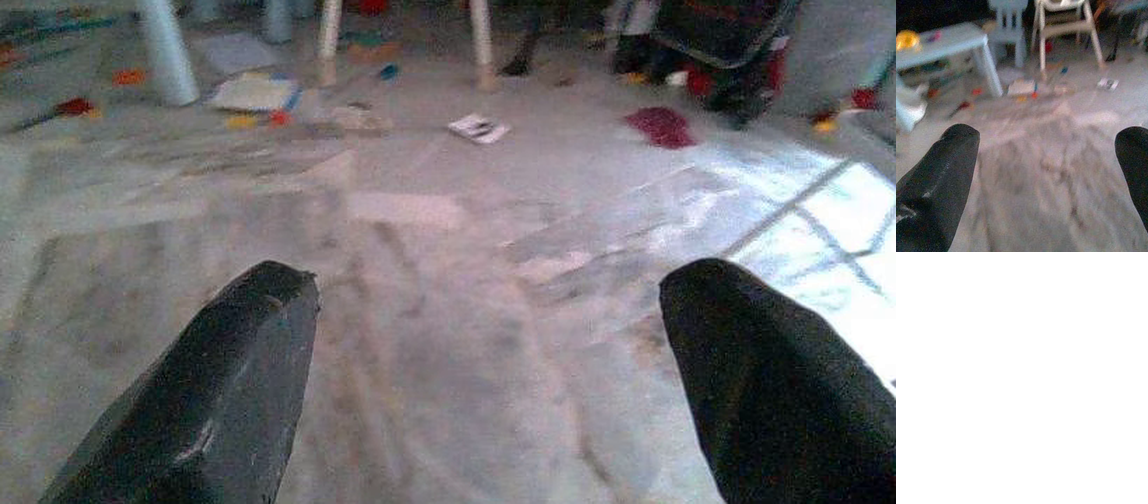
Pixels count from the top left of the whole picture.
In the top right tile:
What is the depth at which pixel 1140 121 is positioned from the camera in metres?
1.226

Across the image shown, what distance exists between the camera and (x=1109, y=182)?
94.2 cm

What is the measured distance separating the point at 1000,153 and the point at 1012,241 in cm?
46.2

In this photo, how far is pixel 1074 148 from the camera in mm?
1122

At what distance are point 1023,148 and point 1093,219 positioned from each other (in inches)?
19.87

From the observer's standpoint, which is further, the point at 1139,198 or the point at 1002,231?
the point at 1002,231

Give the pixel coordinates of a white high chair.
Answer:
(1066,20)

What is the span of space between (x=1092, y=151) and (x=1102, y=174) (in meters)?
0.143

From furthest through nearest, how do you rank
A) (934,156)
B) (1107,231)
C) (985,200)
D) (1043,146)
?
(1043,146) → (985,200) → (1107,231) → (934,156)

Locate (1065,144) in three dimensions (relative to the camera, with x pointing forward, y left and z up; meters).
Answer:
(1.154, -0.239, -0.099)

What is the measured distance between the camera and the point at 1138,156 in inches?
3.23

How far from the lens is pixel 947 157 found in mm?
71

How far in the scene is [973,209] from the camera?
0.942 meters

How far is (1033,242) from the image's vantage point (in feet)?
2.661

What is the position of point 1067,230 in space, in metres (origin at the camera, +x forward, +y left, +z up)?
(0.820, -0.179, -0.404)

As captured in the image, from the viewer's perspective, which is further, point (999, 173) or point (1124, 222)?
point (999, 173)

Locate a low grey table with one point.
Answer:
(927,45)

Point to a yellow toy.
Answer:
(906,40)

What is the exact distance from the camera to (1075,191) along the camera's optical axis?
0.933m

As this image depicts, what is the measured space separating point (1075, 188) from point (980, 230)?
43.4 cm
